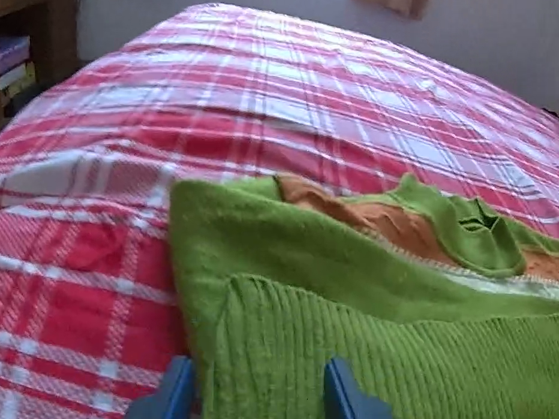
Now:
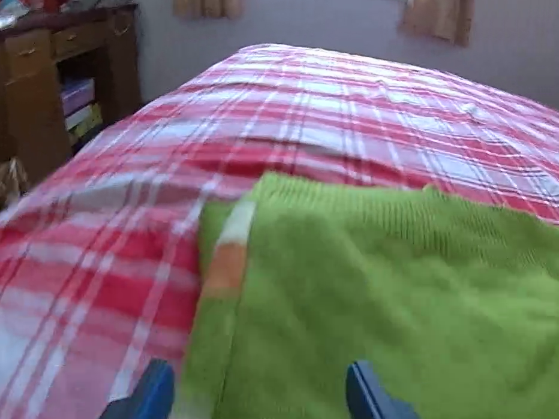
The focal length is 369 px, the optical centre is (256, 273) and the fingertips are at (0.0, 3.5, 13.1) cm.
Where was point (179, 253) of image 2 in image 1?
[143, 255]
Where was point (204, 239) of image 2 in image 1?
[175, 240]
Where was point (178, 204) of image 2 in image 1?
[134, 189]
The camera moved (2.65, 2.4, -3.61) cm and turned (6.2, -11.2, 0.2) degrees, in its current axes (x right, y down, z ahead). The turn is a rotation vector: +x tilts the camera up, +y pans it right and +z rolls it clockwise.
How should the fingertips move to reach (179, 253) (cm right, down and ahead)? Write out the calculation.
Match in image 1: (143, 255)
Lens distortion: small
Without the rotation = (143, 255) rotated by (-6.2, 11.2, -0.2) degrees = (218, 295)
Disparity in y = 295 - 253 = 42 px
Pixels from centre = 295 - 273 = 22 px
Depth = (focal length * move down - pixels from centre * move ahead) / disparity = (369 * 2.4 - 22 * (-3.61)) / 42 = (885.6 - (-79.42)) / 42 = 965.02 / 42 = 23.0 cm
Right of the camera = (x - centre x) * depth / focal length = (179 - 256) * 23.0 / 369 = -4.8 cm
Down from the camera = (y - centre y) * depth / focal length = (253 - 273) * 23.0 / 369 = -1.2 cm
Offset = (right, down, depth) - fingertips = (-4.8, -1.2, 23.0) - (0.0, 3.5, 13.1) = (-4.8, -4.7, 9.9) cm
Would the fingertips close on that exact spot? no
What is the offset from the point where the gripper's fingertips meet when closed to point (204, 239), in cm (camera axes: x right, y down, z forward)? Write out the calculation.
Match in image 1: (175, 240)
Lens distortion: small
Without the rotation = (175, 240) rotated by (-6.2, 11.2, -0.2) degrees = (249, 281)
Disparity in x = 249 - 204 = 45 px
Pixels from centre = 249 - 256 = -7 px
Depth = (focal length * move right - pixels from centre * move ahead) / disparity = (369 * 2.65 - (-7) * (-3.61)) / 45 = (977.85 - 25.27) / 45 = 952.58 / 45 = 21.2 cm
Right of the camera = (x - centre x) * depth / focal length = (204 - 256) * 21.2 / 369 = -3.0 cm
Down from the camera = (y - centre y) * depth / focal length = (239 - 273) * 21.2 / 369 = -2.0 cm
Offset = (right, down, depth) - fingertips = (-3.0, -2.0, 21.2) - (0.0, 3.5, 13.1) = (-3.0, -5.5, 8.1) cm
Would the fingertips close on that exact spot? no
